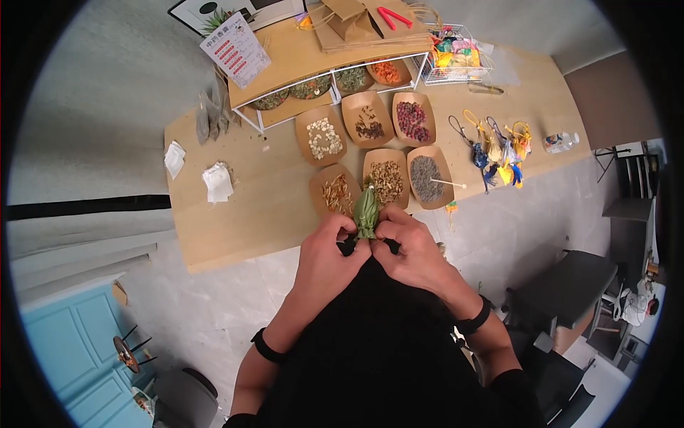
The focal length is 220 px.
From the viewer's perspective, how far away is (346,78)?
1.843ft

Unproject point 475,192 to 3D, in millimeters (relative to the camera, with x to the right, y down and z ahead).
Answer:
(415, -81, 574)

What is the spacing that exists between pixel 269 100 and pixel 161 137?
0.529 metres

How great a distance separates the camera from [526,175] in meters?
0.566

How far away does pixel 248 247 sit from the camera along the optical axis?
61.2 cm

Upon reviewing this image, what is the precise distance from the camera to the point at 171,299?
4.717 feet

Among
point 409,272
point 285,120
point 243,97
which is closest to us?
point 409,272

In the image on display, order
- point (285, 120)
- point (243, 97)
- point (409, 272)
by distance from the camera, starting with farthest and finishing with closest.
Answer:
point (285, 120) > point (243, 97) > point (409, 272)

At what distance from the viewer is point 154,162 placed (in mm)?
559

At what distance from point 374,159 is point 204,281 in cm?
155.8

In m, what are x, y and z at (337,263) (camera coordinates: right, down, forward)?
(-0.003, 0.052, 0.256)

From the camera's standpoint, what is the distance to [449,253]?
1444 mm

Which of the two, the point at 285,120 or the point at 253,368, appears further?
the point at 285,120

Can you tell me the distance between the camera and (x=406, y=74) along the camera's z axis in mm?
532

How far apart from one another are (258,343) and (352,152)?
506 mm

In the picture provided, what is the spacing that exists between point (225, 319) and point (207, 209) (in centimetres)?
126.9

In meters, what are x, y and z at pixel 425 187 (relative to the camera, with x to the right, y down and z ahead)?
(0.237, -0.089, 0.571)

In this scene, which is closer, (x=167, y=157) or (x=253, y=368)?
(x=253, y=368)

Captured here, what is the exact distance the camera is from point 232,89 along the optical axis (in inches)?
16.11

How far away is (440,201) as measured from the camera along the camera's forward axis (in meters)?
0.574

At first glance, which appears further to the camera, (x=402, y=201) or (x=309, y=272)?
(x=402, y=201)

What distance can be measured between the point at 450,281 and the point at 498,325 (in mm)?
140

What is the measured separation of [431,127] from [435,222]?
0.904 meters
